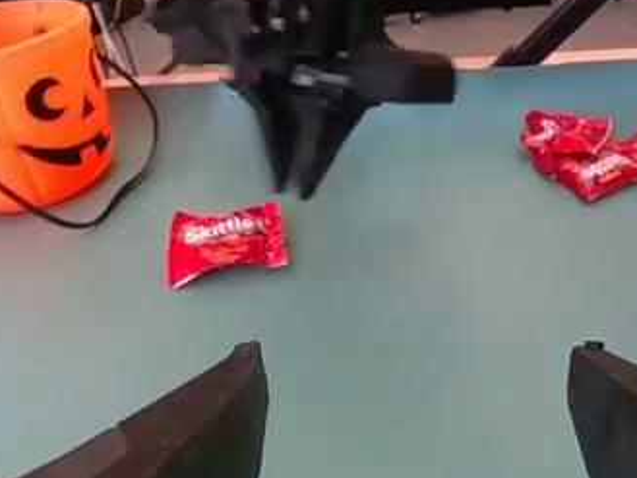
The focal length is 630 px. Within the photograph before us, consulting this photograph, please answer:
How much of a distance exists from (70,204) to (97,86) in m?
0.097

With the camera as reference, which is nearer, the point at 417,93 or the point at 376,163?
the point at 417,93

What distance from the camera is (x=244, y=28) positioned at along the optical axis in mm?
322

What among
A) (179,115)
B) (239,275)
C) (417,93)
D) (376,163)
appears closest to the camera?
(417,93)

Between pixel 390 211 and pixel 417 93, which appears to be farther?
pixel 390 211

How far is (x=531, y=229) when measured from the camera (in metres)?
0.418

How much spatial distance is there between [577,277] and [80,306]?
314 mm

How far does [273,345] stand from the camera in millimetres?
358

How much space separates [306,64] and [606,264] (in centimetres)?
21.7

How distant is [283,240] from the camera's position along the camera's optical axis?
1.412 feet

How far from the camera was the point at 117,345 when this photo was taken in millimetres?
377

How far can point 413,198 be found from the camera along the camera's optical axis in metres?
0.470

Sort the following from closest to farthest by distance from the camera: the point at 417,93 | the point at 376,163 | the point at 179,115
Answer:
1. the point at 417,93
2. the point at 376,163
3. the point at 179,115

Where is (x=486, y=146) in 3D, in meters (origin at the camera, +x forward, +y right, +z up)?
(0.522, 0.142, 0.078)

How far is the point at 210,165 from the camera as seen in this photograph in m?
0.553

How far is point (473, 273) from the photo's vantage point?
38.7 centimetres

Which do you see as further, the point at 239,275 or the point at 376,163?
the point at 376,163

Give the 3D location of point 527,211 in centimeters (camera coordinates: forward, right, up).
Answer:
(43.6, 14.8, 1.9)

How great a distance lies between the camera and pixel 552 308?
0.352 meters

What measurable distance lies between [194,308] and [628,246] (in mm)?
278

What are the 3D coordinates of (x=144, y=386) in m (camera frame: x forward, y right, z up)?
(0.346, -0.094, -0.080)

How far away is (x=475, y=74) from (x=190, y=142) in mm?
268

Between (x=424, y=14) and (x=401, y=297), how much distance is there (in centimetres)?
61.9
